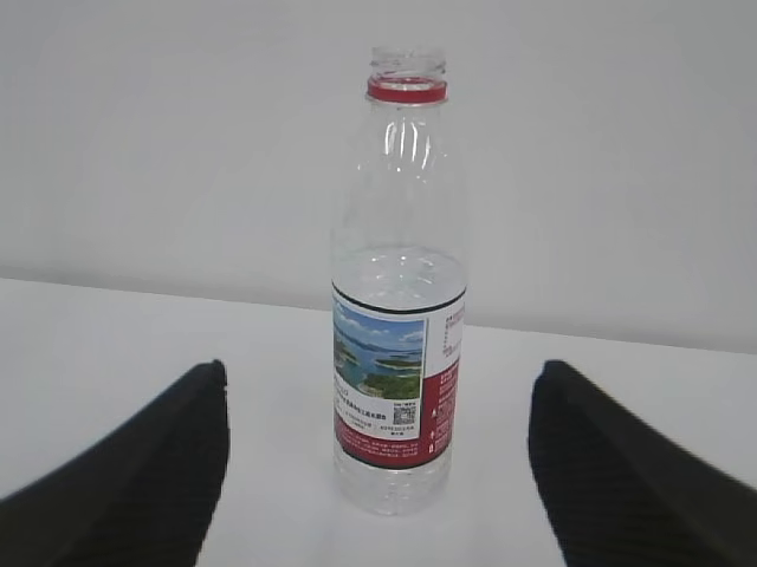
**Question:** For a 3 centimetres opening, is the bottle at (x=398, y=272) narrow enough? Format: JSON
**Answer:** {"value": false}

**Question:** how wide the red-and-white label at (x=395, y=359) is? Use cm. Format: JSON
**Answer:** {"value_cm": 5.8}

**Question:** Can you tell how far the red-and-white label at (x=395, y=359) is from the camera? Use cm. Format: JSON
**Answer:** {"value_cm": 25.3}

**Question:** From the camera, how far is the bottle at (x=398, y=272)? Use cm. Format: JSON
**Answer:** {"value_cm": 24.1}

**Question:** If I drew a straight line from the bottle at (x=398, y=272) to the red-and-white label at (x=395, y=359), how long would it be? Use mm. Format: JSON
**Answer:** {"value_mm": 40}

